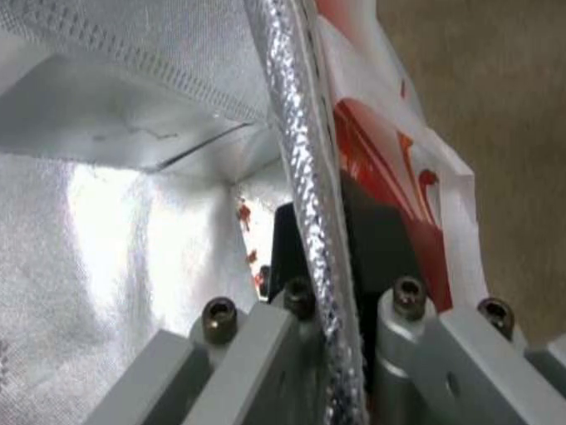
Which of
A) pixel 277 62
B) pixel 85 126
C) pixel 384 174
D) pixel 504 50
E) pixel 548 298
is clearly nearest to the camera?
pixel 277 62

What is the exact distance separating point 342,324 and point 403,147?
0.08m

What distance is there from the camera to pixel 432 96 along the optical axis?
3.043 feet

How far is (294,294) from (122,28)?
107 mm

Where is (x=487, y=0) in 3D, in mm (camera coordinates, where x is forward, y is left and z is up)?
(1000, -529, 411)

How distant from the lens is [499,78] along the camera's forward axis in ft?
2.96

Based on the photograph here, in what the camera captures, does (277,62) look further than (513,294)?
No

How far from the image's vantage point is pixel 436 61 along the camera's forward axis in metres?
0.97

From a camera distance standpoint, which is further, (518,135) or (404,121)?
(518,135)

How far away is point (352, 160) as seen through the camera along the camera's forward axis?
0.451 ft

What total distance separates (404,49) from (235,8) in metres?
0.94

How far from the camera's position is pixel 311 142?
93 mm

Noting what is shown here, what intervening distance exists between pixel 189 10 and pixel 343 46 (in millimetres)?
61

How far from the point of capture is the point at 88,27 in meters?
0.15

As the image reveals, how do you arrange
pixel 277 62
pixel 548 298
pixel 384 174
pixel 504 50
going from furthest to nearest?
1. pixel 504 50
2. pixel 548 298
3. pixel 384 174
4. pixel 277 62

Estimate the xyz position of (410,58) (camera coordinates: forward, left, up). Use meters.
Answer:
(0.988, -0.319, 0.289)

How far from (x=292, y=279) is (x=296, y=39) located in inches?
1.76

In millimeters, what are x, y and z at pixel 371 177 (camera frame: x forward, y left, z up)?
(142, -31, 9)

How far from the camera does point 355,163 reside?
5.44 inches

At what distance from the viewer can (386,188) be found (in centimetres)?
14.7

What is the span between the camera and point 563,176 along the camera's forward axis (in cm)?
77.5

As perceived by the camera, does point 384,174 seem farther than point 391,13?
No

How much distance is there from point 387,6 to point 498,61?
0.32 m
